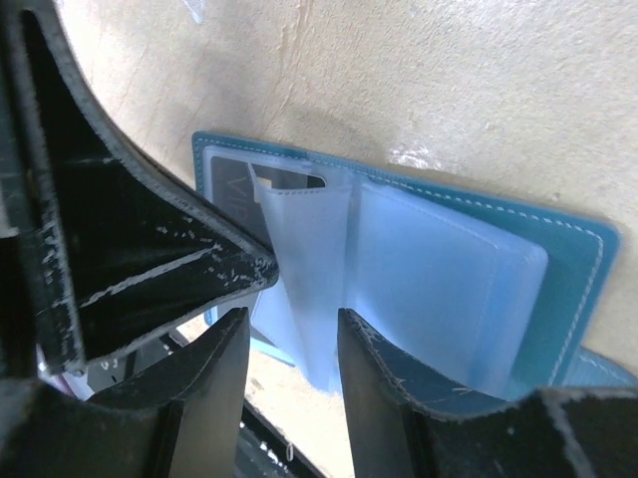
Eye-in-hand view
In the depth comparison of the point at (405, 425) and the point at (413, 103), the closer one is the point at (405, 425).
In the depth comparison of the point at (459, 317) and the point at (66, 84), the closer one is the point at (66, 84).
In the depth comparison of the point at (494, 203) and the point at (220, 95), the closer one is the point at (494, 203).
